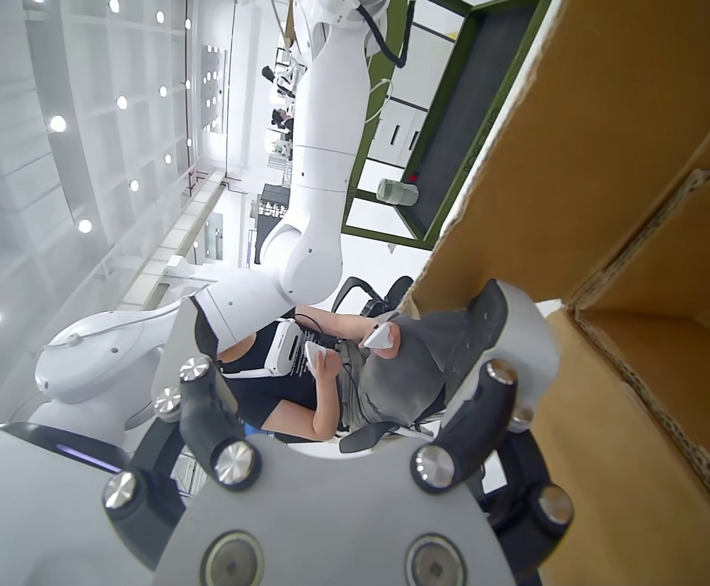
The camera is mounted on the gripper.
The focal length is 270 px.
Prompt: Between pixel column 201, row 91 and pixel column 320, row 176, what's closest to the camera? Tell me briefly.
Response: Pretty sure it's pixel column 320, row 176.

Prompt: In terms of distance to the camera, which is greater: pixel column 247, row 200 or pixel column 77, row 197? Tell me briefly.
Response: Probably pixel column 247, row 200.

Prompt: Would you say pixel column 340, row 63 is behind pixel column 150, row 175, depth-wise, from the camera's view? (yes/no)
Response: No.

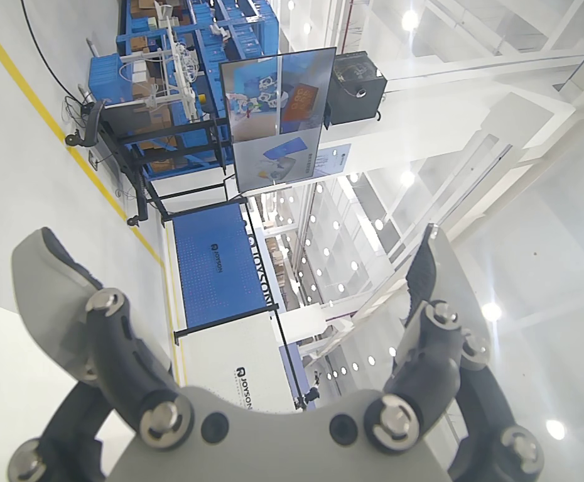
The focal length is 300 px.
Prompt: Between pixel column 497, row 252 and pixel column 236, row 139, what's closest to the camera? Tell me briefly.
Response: Pretty sure it's pixel column 236, row 139.

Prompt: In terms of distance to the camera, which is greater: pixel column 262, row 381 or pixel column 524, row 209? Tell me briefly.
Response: Probably pixel column 524, row 209.

